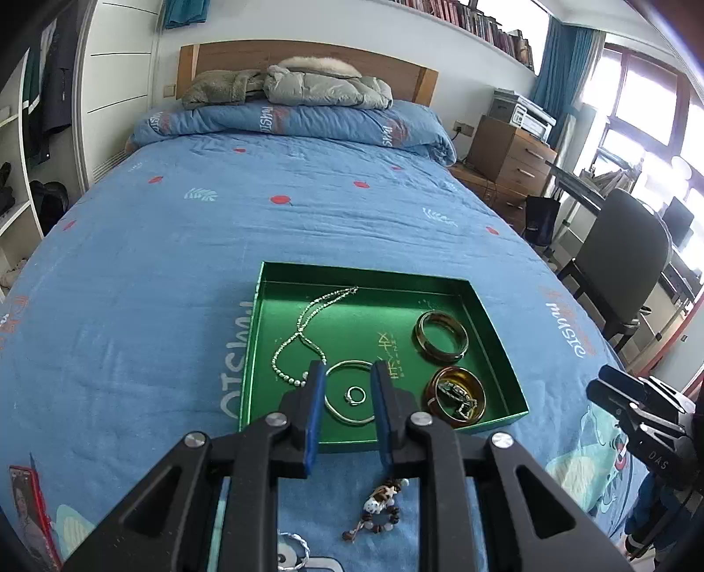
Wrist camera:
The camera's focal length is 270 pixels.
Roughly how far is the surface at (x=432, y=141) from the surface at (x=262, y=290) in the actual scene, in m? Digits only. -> 1.218
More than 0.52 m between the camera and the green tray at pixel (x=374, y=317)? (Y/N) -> N
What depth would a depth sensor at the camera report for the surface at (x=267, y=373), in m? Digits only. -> 0.254
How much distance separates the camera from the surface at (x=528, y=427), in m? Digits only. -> 0.254
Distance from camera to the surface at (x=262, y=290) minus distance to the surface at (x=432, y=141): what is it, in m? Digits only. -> -0.808
